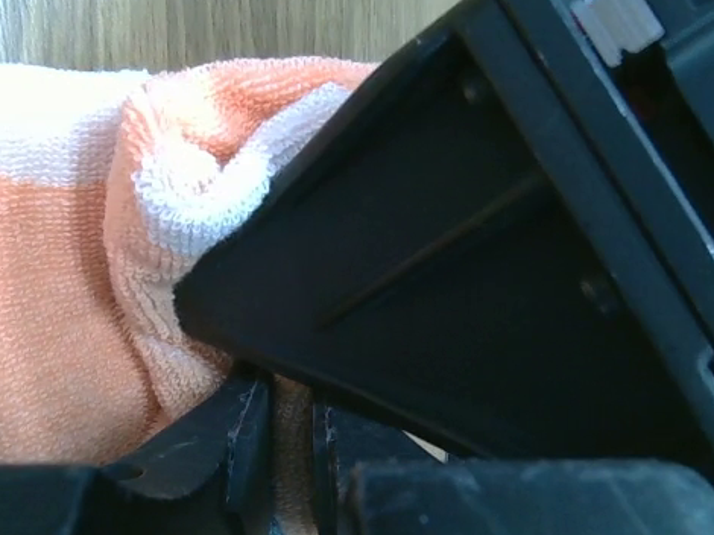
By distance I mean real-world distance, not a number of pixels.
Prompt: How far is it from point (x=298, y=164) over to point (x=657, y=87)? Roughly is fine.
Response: 5cm

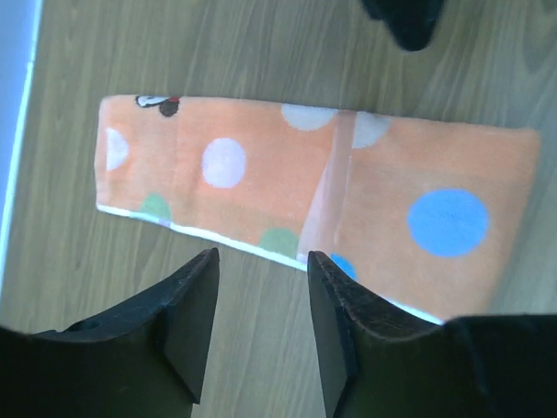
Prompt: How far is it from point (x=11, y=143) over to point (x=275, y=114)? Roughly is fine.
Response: 38cm

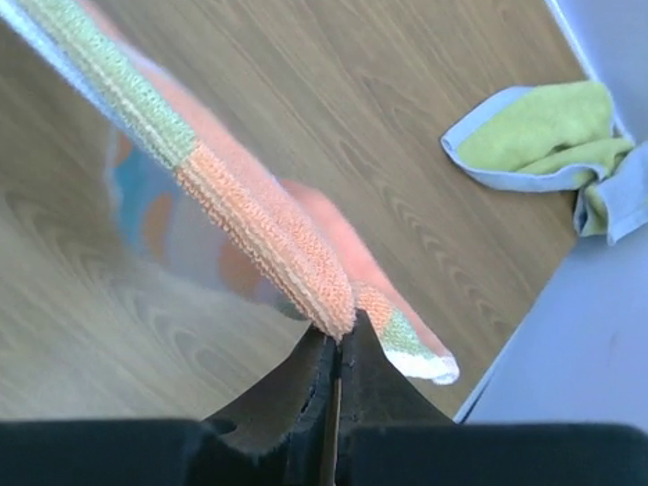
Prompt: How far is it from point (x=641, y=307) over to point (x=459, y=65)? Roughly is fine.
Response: 29cm

